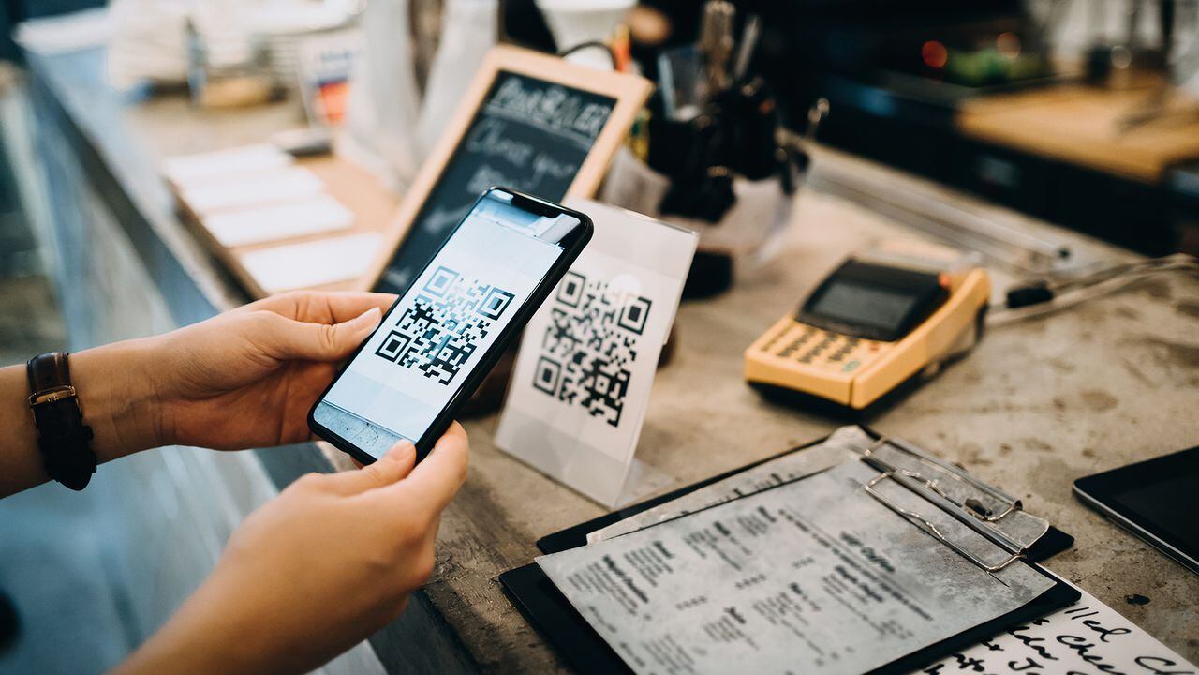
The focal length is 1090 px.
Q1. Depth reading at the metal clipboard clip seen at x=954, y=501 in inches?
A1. Maybe 20.5 in.

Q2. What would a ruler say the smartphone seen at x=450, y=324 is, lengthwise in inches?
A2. 6.2 in, roughly.

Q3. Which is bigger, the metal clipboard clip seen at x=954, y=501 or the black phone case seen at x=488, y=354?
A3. That would be the black phone case.

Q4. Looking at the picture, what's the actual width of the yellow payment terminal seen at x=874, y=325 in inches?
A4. Looks like 3.1 in.

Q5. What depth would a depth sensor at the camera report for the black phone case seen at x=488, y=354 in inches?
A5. 19.7 in, roughly.

